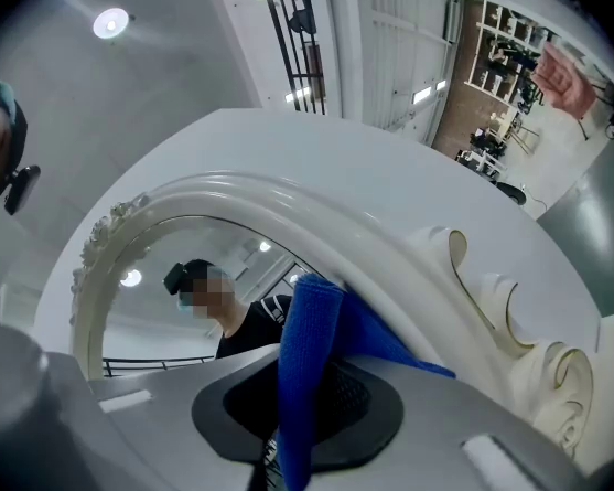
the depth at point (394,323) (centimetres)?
~8.7 centimetres

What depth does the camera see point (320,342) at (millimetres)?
~72 millimetres

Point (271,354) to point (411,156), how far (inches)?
~11.1 inches

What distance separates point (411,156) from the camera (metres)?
~0.203 metres

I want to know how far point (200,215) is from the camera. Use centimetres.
~18.6 centimetres

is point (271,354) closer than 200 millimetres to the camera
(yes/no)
Yes

